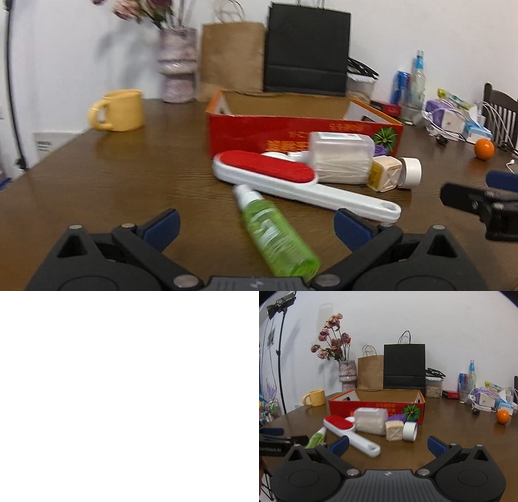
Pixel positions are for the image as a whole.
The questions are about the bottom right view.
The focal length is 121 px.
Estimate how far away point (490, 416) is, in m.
0.396
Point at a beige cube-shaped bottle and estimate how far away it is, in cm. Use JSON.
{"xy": [394, 430], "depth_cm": 28.2}
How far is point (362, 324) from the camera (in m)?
0.736
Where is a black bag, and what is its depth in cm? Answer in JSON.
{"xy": [404, 365], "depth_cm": 67.3}
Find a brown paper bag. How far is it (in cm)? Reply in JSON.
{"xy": [370, 372], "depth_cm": 77.6}
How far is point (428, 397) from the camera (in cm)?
69.7
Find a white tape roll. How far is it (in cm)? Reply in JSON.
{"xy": [410, 431], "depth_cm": 26.5}
